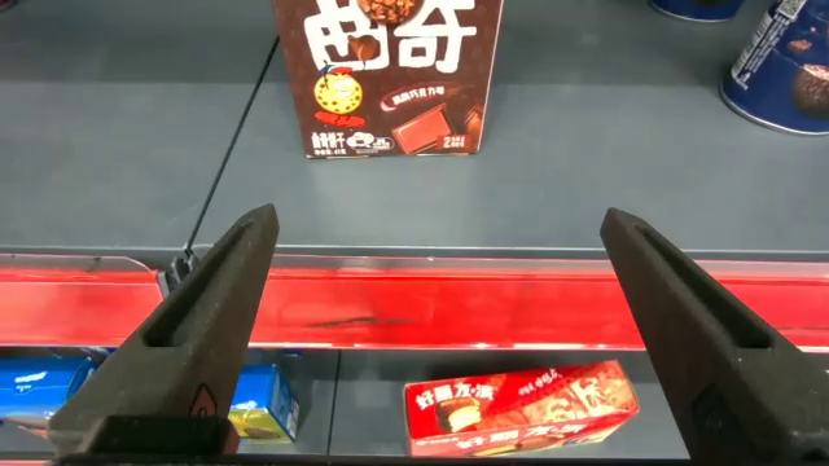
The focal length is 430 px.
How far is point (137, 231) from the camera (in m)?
0.194
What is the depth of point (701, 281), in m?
0.092
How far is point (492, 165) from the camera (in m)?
0.219
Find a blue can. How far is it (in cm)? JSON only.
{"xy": [790, 71], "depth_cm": 21.7}
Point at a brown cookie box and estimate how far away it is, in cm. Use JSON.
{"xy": [387, 78], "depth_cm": 18.6}
